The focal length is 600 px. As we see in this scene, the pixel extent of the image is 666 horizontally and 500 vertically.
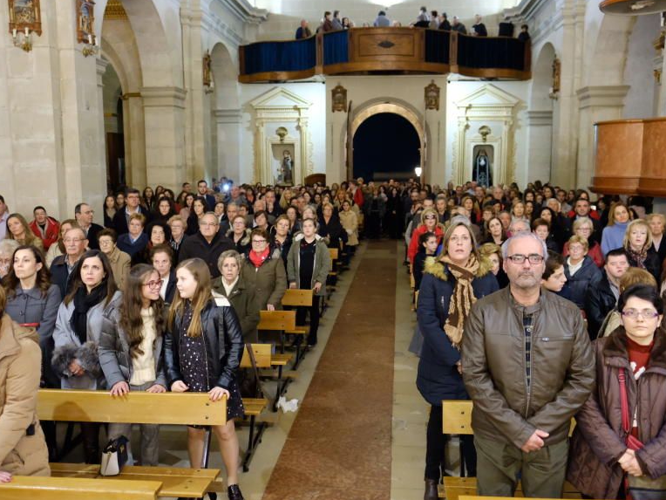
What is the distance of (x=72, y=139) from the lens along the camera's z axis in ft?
31.2

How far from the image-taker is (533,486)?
2.93 m

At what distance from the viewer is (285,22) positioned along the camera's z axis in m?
22.7

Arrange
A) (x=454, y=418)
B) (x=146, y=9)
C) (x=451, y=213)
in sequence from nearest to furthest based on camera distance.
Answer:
(x=454, y=418) → (x=451, y=213) → (x=146, y=9)

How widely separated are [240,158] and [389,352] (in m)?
16.4

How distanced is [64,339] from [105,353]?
1.81 feet

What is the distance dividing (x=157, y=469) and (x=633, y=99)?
1333cm

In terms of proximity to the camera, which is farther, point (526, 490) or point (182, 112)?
point (182, 112)

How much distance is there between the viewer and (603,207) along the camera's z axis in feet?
34.2

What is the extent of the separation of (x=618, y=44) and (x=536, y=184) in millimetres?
3733

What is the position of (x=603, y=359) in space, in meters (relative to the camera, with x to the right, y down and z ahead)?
(1.28, 0.51, 2.82)

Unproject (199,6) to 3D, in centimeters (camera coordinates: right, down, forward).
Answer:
(-339, -617, 1515)

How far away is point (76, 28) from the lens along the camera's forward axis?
9310 millimetres

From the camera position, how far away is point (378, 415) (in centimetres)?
545

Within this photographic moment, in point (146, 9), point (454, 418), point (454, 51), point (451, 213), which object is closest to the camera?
point (454, 418)

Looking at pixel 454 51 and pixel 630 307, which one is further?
pixel 454 51

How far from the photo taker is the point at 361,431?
515 centimetres

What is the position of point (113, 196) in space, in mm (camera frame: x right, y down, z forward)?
(-4007, -975, 11022)

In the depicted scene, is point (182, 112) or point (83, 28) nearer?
point (83, 28)

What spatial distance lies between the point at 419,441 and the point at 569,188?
1150 cm

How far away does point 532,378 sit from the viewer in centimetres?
282

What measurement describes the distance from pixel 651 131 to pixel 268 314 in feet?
19.6

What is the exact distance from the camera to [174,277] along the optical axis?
5.21 meters
